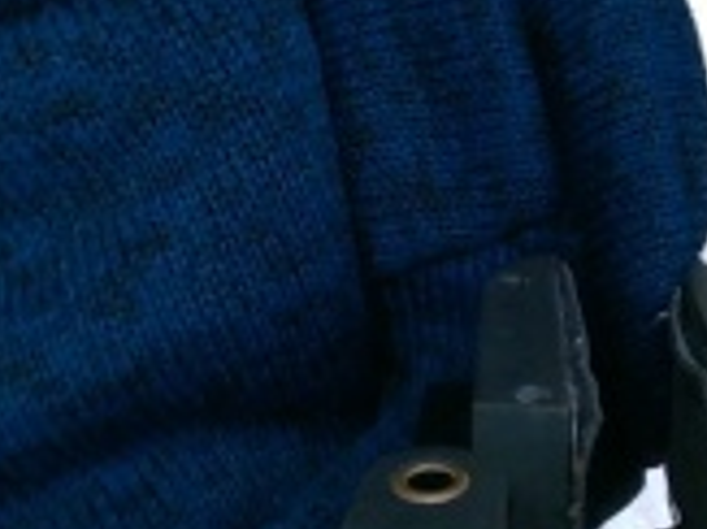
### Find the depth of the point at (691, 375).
82 millimeters

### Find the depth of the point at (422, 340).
111 millimeters

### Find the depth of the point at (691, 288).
92 millimeters

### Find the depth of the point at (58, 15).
104 millimeters

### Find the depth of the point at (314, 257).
100 millimeters

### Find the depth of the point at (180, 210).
100 millimeters

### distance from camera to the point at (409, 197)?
106 millimeters

